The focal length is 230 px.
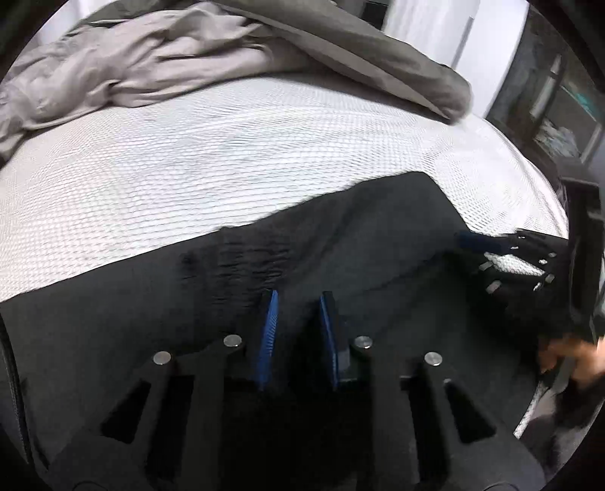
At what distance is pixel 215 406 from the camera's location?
0.051m

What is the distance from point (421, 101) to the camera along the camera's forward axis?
0.465m

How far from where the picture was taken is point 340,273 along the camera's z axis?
15.0 cm

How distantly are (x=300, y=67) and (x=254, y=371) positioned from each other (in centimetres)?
71.5

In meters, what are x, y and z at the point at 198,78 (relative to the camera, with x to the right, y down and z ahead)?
(-0.227, -0.396, 0.403)

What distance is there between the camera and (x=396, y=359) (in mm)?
71

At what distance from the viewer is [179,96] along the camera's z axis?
39.5cm

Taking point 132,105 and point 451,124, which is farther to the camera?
point 451,124

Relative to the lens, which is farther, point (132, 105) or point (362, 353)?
point (132, 105)

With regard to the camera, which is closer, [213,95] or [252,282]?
[252,282]

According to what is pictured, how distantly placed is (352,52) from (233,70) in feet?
0.955

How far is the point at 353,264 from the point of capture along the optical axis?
0.156m

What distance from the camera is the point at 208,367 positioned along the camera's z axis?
6.7 centimetres

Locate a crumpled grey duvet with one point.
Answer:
[189, 56]

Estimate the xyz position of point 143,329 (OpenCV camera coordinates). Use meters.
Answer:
(-0.093, 0.050, 0.115)

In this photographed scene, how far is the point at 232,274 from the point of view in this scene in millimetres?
143

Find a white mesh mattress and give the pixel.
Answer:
(189,162)

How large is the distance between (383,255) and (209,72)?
0.555m

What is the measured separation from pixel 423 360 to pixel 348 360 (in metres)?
0.028
